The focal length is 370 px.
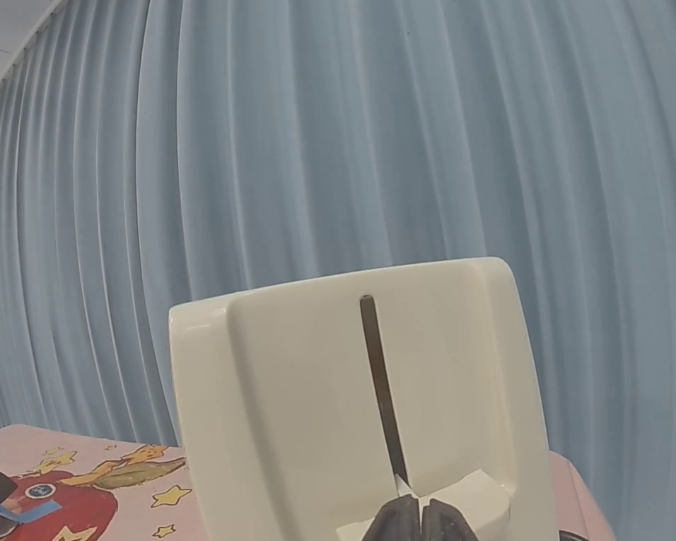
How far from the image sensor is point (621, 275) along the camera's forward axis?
0.615 m

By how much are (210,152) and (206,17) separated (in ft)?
1.646

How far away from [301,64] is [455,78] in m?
0.411

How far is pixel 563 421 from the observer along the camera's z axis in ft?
2.236

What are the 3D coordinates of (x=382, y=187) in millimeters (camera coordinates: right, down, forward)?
(95, -184, 808)

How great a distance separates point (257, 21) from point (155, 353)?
3.418ft

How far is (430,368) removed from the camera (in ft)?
0.351

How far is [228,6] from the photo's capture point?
3.386 ft

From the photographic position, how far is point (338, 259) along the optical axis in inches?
34.47

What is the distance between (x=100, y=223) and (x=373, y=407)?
150.6 centimetres

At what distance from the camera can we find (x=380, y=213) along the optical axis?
0.807m

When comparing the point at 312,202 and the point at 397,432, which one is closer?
the point at 397,432

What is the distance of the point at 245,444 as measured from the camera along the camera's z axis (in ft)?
0.293

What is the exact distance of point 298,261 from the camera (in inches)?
36.58

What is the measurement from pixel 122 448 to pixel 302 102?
0.828 meters

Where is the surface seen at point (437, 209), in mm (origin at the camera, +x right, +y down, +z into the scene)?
(220, -141, 812)

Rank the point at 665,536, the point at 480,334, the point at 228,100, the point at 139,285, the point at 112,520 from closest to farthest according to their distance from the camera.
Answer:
the point at 480,334
the point at 112,520
the point at 665,536
the point at 228,100
the point at 139,285

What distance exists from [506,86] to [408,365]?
0.846 metres

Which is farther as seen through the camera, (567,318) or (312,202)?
(312,202)

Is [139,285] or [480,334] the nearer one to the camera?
[480,334]

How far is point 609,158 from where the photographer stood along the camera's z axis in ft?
2.049

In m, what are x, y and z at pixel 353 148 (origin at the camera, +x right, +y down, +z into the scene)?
(0.031, -0.289, 0.870)

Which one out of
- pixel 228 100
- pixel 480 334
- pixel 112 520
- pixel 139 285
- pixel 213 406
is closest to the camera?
pixel 213 406
